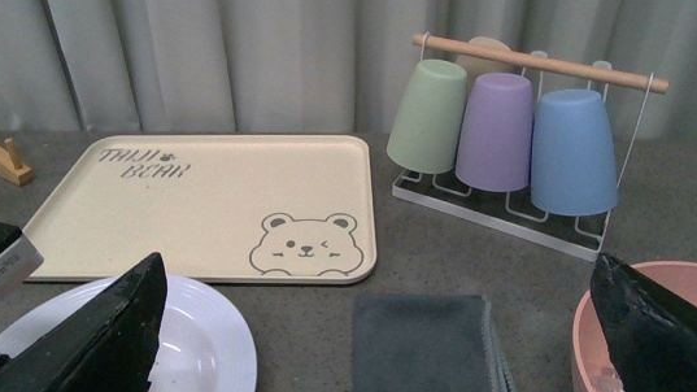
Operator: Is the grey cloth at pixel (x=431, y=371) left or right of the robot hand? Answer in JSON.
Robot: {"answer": "right"}
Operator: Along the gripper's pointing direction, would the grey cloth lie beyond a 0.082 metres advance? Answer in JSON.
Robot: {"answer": true}
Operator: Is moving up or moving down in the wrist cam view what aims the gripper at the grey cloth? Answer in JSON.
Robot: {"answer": "down"}
